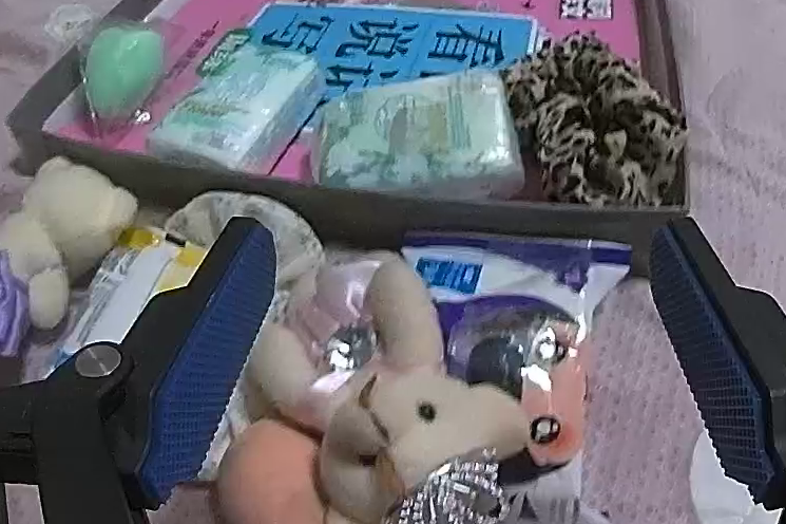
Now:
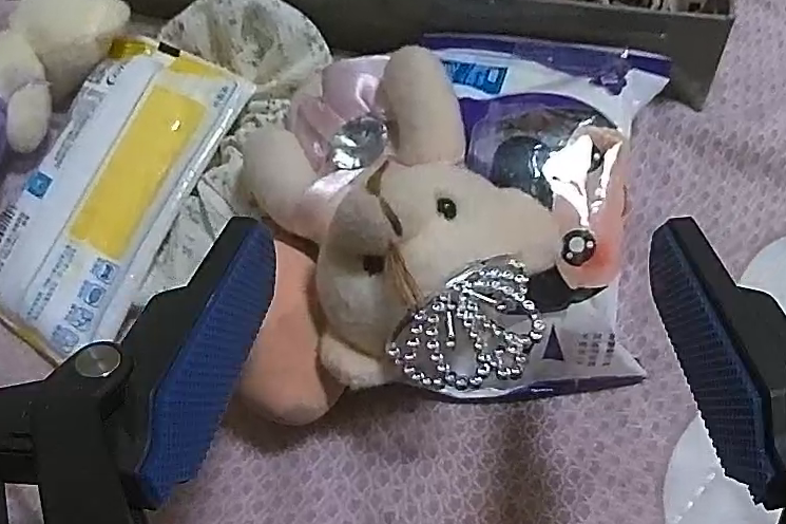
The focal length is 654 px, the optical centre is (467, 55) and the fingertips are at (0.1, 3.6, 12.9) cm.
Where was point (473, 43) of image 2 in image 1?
[451, 241]
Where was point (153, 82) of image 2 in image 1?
[164, 273]
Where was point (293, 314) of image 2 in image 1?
[302, 492]
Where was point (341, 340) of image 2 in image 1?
[343, 514]
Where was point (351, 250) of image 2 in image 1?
[348, 450]
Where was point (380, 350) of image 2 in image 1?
[376, 523]
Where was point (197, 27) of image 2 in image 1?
[201, 222]
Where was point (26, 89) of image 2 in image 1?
[45, 273]
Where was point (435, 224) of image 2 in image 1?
[418, 427]
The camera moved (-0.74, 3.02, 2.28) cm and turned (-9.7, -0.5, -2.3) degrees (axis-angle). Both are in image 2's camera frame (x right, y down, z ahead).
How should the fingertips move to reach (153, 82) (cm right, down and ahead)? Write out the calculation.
Match in image 1: (164, 273)
Lens distortion: too large to triangulate
Depth ≈ 20.0 cm
Right of the camera ≈ -10.5 cm
Down from the camera ≈ 0.9 cm
From the fingertips = (right, down, depth) − fingertips = (-10.5, 0.9, 20.0) − (0.1, 3.6, 12.9) = (-10.6, -2.7, 7.1) cm
Between the fingers? no
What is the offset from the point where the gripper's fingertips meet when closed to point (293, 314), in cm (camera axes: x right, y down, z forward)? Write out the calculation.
Match in image 1: (302, 492)
Lens distortion: too large to triangulate
Depth ≈ 13.4 cm
Right of the camera ≈ -3.9 cm
Down from the camera ≈ 5.8 cm
From the fingertips = (right, down, depth) − fingertips = (-3.9, 5.8, 13.4) − (0.1, 3.6, 12.9) = (-4.0, 2.2, 0.5) cm
Between the fingers? no
